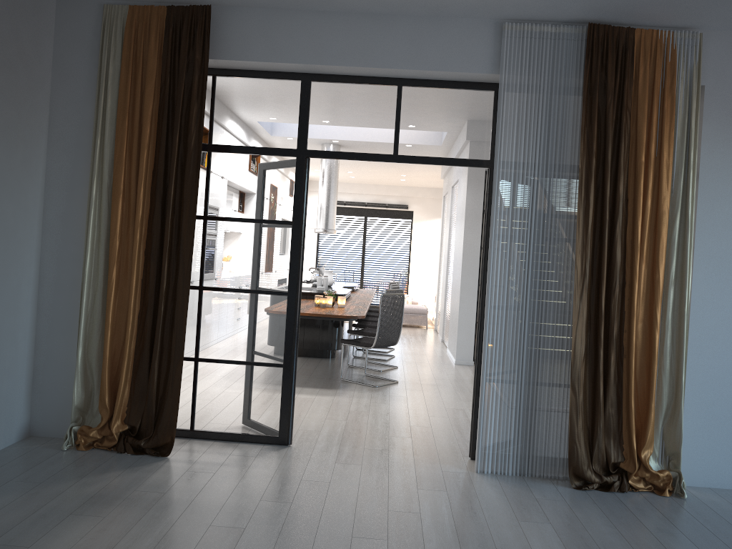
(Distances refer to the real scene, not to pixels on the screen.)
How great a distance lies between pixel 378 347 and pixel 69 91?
400 centimetres

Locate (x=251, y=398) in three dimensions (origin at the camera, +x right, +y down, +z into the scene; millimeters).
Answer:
(-829, 1023, 4609)

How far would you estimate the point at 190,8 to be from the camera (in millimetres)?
4311

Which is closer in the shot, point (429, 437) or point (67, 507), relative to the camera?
point (67, 507)

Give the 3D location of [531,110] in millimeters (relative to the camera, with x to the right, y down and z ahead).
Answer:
(1115, -993, 4269)

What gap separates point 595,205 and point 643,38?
1167 mm

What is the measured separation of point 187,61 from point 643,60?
3.06 m

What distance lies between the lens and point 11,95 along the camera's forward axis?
400 centimetres

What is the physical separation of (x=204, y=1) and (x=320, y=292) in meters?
4.79

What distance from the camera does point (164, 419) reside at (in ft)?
13.7

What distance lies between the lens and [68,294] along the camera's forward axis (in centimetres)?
444

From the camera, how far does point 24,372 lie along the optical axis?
434cm

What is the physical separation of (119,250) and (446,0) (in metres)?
2.73

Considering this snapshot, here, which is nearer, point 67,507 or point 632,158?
point 67,507

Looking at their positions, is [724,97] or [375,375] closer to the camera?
[724,97]

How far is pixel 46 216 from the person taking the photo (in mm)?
4440

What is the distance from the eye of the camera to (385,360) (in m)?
8.63

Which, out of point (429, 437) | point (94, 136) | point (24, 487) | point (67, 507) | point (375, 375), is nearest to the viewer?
point (67, 507)

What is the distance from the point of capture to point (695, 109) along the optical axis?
13.8ft

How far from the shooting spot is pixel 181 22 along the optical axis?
434cm

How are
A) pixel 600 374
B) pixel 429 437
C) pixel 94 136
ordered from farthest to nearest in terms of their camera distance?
pixel 429 437 > pixel 94 136 > pixel 600 374

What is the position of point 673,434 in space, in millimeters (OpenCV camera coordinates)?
(2014, 1157, 4157)

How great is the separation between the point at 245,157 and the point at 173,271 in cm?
98
